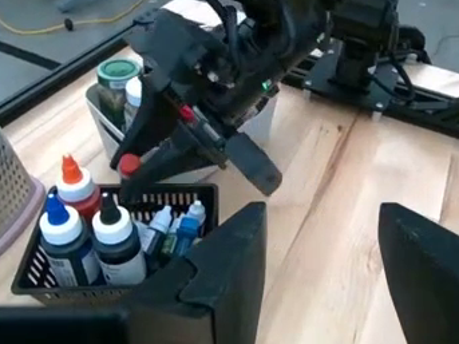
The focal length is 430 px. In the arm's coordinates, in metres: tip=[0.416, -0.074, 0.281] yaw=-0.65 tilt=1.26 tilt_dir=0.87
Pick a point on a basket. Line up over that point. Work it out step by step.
Basket: at (34, 284)
Spot straight below the gripper: below the picture
Offset right in the picture: about -0.178 m
Offset up in the picture: about 0.131 m
Picture right, in the arm's axes = (cos(yaw), sin(yaw)) = (cos(-0.65), sin(-0.65)) = (0.796, -0.605)
Picture up, in the arm's axes = (-sin(yaw), cos(yaw)) = (0.605, 0.796)
Move = offset right * picture right + offset up * picture up = -0.178 * (0.796, -0.605) + 0.131 * (0.605, 0.796) = (-0.062, 0.212) m
Target = tip + move = (0.416, -0.074) + (-0.062, 0.212) = (0.354, 0.138) m
Distance to move = sqrt((-0.062)^2 + 0.212^2) = 0.221 m
Lined up before moving (within 0.02 m)? 0.221 >= 0.02, so no
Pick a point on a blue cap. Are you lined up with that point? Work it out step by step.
Blue cap: at (58, 213)
Spot straight below the gripper: below the picture
Offset right in the picture: about -0.154 m
Offset up in the picture: about 0.147 m
Picture right, in the arm's axes = (cos(yaw), sin(yaw)) = (cos(-0.65), sin(-0.65)) = (0.796, -0.605)
Picture up, in the arm's axes = (-sin(yaw), cos(yaw)) = (0.605, 0.796)
Move = offset right * picture right + offset up * picture up = -0.154 * (0.796, -0.605) + 0.147 * (0.605, 0.796) = (-0.034, 0.210) m
Target = tip + move = (0.416, -0.074) + (-0.034, 0.210) = (0.382, 0.136) m
Distance to move = sqrt((-0.034)^2 + 0.210^2) = 0.213 m
Lined up (within 0.02 m)? 0.213 >= 0.02, so no
